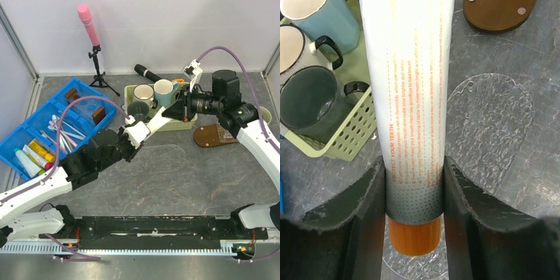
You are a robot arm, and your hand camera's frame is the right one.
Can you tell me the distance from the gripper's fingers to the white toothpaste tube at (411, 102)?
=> 0.046 m
